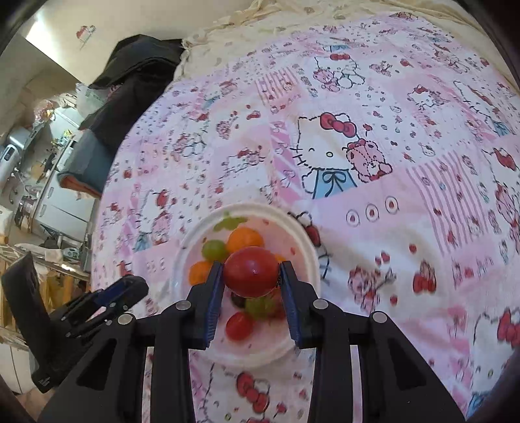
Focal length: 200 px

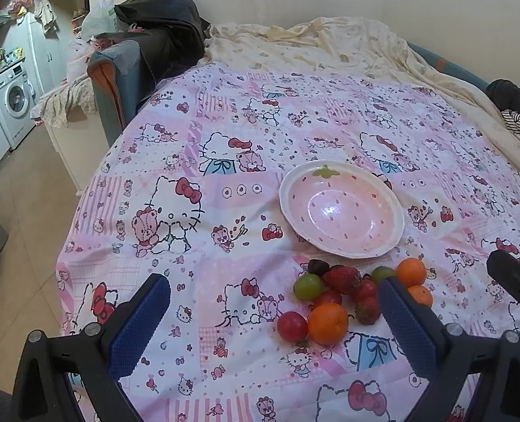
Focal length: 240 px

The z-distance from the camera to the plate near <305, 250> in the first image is 19.9 centimetres.
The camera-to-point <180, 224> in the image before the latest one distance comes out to 29.9 centimetres.
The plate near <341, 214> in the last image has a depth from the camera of 36.7 centimetres.
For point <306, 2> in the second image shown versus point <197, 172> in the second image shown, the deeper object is point <306, 2> in the second image shown.
